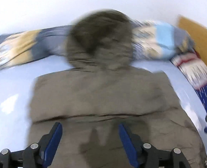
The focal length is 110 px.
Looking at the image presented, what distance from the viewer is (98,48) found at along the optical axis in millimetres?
480

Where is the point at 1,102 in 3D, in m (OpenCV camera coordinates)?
(-0.390, 0.058, 0.276)

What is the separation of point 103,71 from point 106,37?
15.2cm

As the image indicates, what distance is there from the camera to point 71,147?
0.193 metres

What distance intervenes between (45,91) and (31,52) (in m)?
0.337

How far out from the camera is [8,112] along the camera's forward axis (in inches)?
10.00

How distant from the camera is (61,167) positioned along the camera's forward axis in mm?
156

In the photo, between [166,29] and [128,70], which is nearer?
[128,70]

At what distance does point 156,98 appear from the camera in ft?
1.067

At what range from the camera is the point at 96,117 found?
0.832 ft

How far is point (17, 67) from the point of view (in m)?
0.451

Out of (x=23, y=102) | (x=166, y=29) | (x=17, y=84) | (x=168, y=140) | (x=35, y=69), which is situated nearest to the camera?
(x=168, y=140)

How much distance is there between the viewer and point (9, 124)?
0.728 ft

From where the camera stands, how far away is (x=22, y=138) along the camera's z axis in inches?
8.02

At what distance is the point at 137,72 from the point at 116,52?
129 mm

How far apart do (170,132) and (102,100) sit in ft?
0.735

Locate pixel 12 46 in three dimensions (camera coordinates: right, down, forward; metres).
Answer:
(-0.521, -0.243, 0.449)

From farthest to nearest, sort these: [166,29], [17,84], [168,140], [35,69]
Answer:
[166,29], [35,69], [17,84], [168,140]

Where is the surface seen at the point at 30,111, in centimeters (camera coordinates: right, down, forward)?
(-18.4, 6.6, 22.6)

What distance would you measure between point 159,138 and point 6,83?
2.048 feet

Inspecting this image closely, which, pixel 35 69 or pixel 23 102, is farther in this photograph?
pixel 35 69

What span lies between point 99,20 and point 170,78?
1.492 ft

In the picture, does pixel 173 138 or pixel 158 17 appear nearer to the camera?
pixel 173 138
